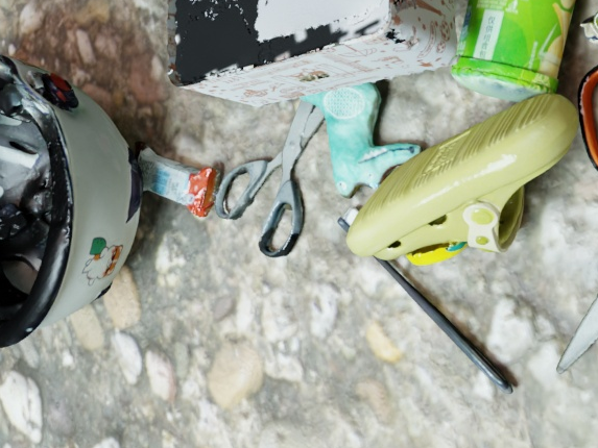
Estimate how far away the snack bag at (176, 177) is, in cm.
81.0
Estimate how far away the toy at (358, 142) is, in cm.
70.6
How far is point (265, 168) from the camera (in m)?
0.745
